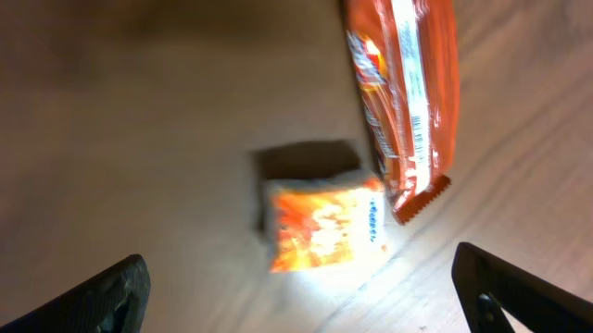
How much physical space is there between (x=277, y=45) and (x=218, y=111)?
50 millimetres

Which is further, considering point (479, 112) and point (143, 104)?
point (479, 112)

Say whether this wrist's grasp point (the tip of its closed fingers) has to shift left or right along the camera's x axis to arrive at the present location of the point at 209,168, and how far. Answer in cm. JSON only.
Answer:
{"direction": "left", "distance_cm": 5.0}

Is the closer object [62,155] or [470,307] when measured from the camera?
[470,307]

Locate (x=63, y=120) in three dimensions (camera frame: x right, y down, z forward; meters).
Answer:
(-0.120, -0.023, 0.156)

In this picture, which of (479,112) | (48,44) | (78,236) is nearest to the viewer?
(48,44)

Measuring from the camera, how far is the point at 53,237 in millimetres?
171

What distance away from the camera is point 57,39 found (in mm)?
145

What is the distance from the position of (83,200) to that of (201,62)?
103mm

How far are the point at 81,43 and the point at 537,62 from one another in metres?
0.28

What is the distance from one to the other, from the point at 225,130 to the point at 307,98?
0.169ft

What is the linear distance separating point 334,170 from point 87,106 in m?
0.14

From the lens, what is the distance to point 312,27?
0.552ft

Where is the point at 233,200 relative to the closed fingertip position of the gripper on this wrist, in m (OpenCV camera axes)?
(-0.038, -0.013, 0.092)

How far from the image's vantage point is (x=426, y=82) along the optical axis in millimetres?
172

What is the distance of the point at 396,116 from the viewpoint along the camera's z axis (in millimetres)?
175

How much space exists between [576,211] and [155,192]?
0.33 m

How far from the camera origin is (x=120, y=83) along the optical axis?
6.15 inches

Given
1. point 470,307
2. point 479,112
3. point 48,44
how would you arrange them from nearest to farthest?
point 470,307, point 48,44, point 479,112

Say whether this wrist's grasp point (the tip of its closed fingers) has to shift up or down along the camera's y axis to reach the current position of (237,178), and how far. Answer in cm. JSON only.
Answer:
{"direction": "up", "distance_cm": 2.6}

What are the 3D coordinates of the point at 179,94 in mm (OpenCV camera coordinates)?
(-63, -39, 164)

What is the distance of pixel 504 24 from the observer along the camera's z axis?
191mm

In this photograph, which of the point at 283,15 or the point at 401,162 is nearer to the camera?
the point at 283,15

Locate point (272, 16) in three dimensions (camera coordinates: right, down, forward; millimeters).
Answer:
(-11, -81, 162)

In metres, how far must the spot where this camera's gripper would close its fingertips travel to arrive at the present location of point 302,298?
0.14

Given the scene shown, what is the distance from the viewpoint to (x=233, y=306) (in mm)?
209

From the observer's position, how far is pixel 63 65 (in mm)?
149
